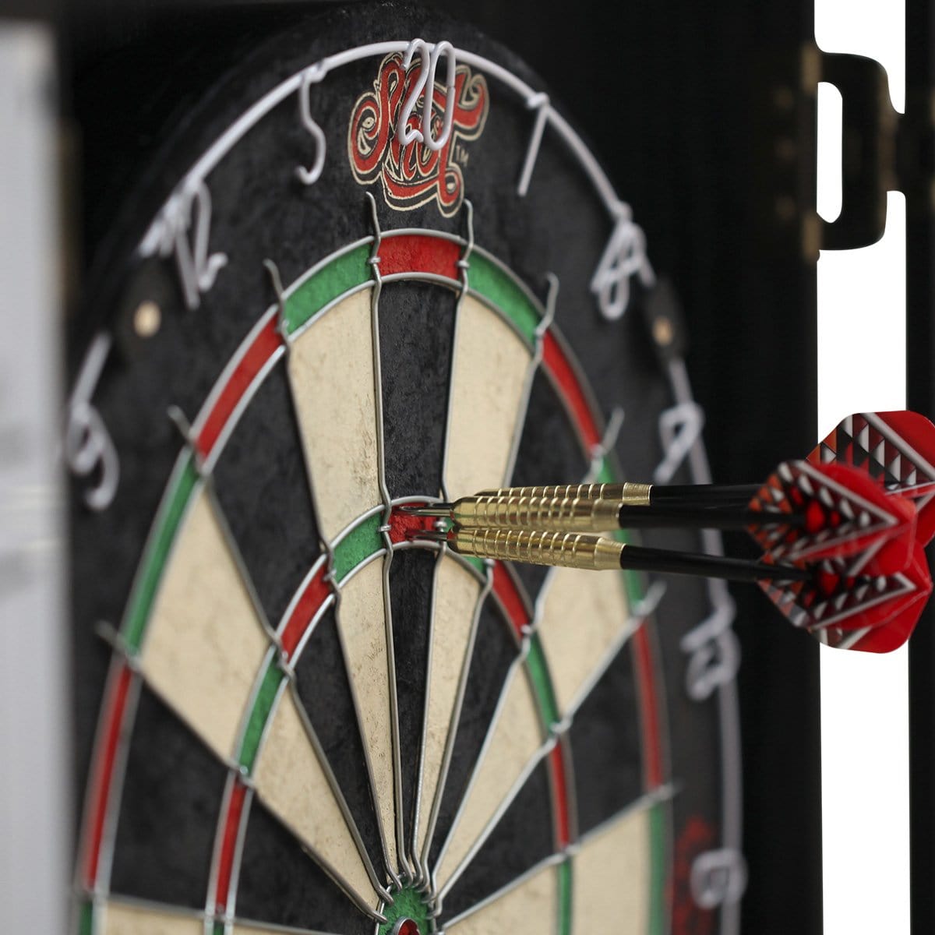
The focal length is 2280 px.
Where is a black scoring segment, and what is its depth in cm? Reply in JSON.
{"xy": [410, 655], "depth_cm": 59.0}
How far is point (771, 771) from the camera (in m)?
0.718
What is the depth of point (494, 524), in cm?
56.7
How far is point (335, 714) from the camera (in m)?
0.566
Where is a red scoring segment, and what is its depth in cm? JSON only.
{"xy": [104, 770], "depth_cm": 50.0}
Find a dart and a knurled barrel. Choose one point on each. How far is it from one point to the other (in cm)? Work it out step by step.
Dart: at (770, 513), depth ≈ 51.8 cm
Knurled barrel: at (584, 492), depth ≈ 55.4 cm
Difference across the image ≈ 4.0 cm
Depth difference = 55.4 − 51.8 = 3.6 cm
Distance = √(difference across the image² + depth difference²) = √(4.0² + 3.6²) = 5.4 cm
